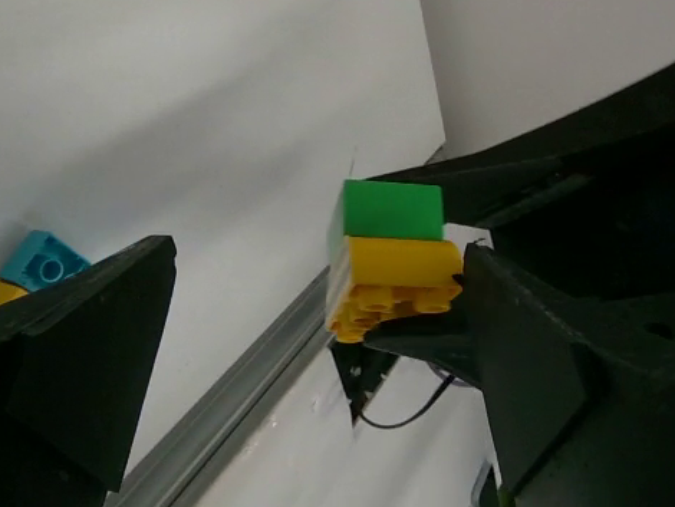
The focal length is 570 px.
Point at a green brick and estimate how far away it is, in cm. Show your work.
Pixel: (374, 207)
Opposite edges: (331, 218), (442, 210)
Size in the image = √((442 − 331)² + (218 − 210)²) = 111 px
Actual size ≈ 3.5 cm
Distance = focal length × actual size ÷ size in the image = 570 × 3.5 ÷ 111 = 18.0 cm
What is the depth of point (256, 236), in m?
0.48
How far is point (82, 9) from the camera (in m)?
0.34
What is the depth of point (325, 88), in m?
0.55
